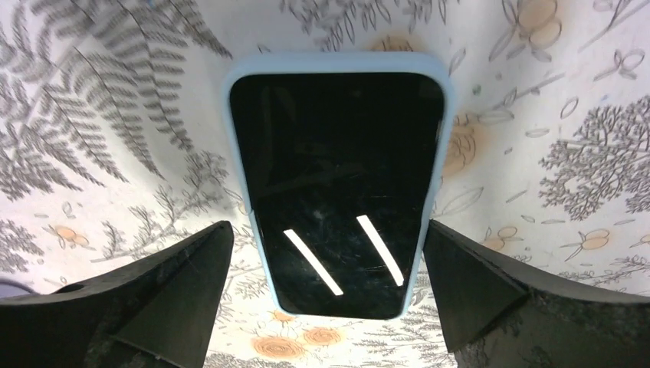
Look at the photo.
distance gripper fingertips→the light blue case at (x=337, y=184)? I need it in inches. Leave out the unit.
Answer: 1.2
